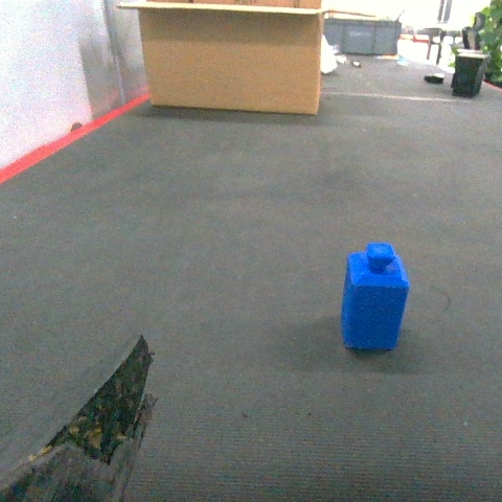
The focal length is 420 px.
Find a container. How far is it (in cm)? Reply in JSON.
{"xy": [377, 277], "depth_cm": 33.5}
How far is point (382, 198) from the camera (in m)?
0.664
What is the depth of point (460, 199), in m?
0.673
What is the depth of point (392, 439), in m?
0.298
